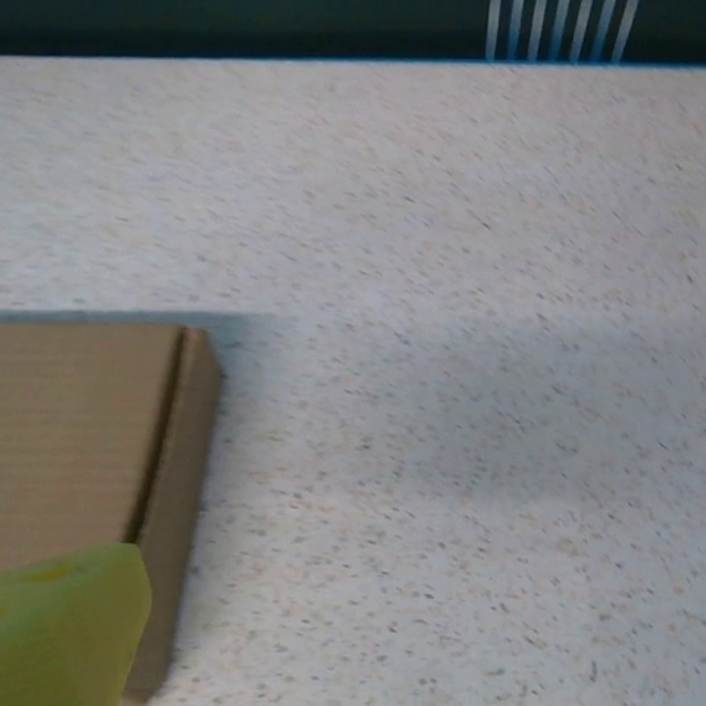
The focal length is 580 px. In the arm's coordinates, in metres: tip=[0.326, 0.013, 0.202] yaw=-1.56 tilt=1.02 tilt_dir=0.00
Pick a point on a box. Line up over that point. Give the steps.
Box: at (83, 422)
Spot straight below the gripper: (423, 664)
Gap right in the image ≈ -0.153 m
Gap up in the image ≈ 0.092 m
Image right, in the arm's axes = (cos(yaw), sin(yaw)) = (cos(-1.56), sin(-1.56)) = (0.011, -1.000)
Image up, in the arm's axes = (-sin(yaw), cos(yaw)) = (1.000, 0.011)
Move = gap right × image right + gap up × image up = -0.153 × (0.011, -1.000) + 0.092 × (1.000, 0.011) = (0.090, 0.154) m
Goal = tip + move = (0.326, 0.013) + (0.090, 0.154) = (0.416, 0.167) m
Distance to move = √(0.090² + 0.154²) = 0.178 m
Lined up before moving (within 0.02 m)? 0.178 ≥ 0.02, so no
